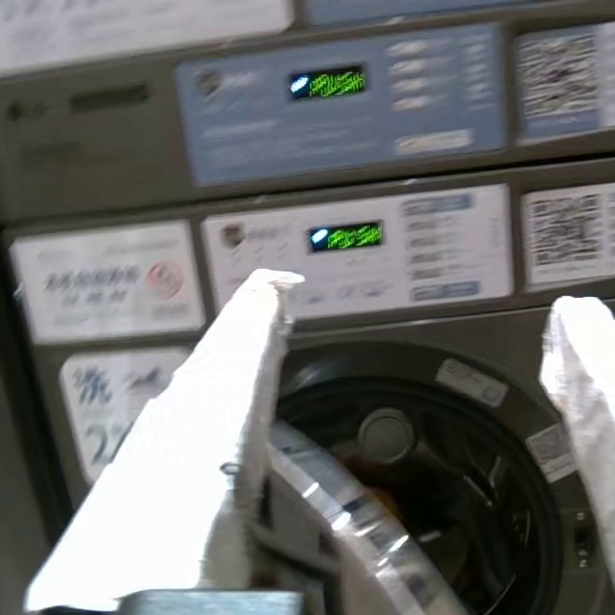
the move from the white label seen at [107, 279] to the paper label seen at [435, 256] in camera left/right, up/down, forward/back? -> Right: 30.1 cm, up: 1.9 cm and back: 1.2 cm
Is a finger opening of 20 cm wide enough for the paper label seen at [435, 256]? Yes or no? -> Yes
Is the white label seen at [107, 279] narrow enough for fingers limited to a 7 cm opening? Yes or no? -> No
